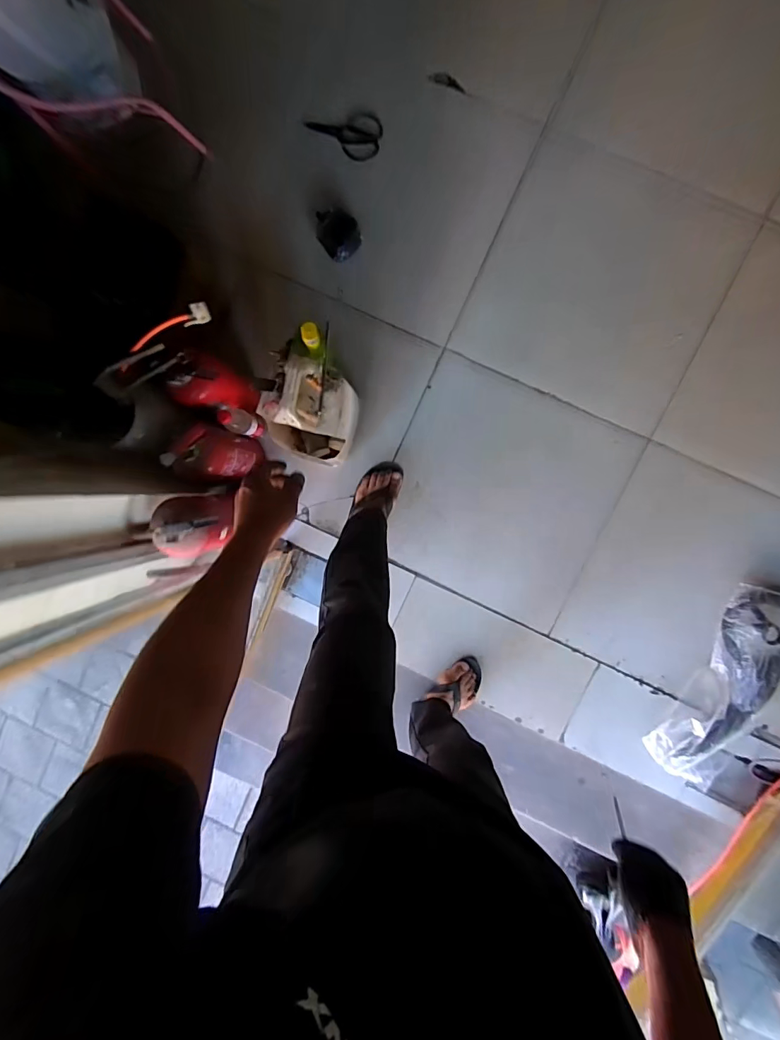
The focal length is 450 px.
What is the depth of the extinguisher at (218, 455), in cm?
112.2
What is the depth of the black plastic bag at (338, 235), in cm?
119.7
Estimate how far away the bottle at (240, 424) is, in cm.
114.3
